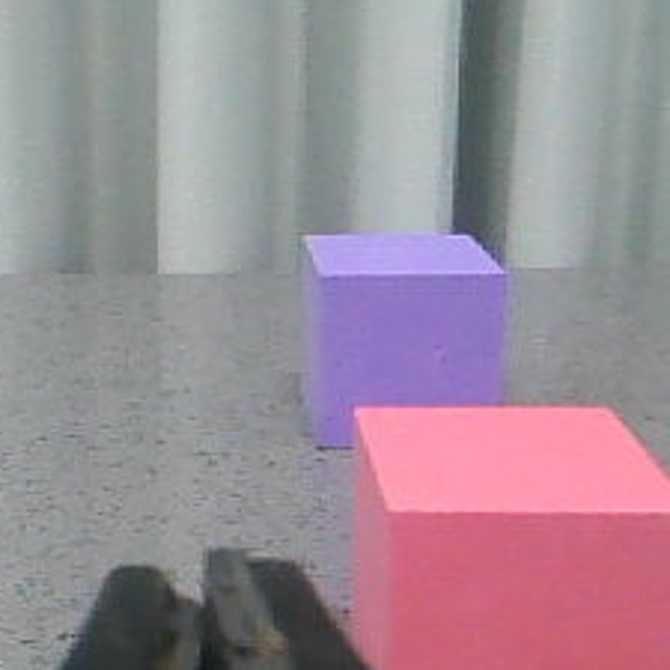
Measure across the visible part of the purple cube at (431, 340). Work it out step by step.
Actual size ≈ 6.6 cm
Edge pixels: (305, 340), (507, 340)
Size in pixels = 507 − 305 = 202 px
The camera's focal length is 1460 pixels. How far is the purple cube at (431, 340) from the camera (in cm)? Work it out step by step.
Distance = focal length × actual size ÷ size in pixels = 1460 × 6.6 ÷ 202 = 47.7 cm
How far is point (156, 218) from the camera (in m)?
0.73
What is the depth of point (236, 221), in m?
0.72
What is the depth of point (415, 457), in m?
0.31
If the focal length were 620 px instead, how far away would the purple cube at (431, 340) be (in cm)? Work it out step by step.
Distance = focal length × actual size ÷ size in pixels = 620 × 6.6 ÷ 202 = 20.3 cm
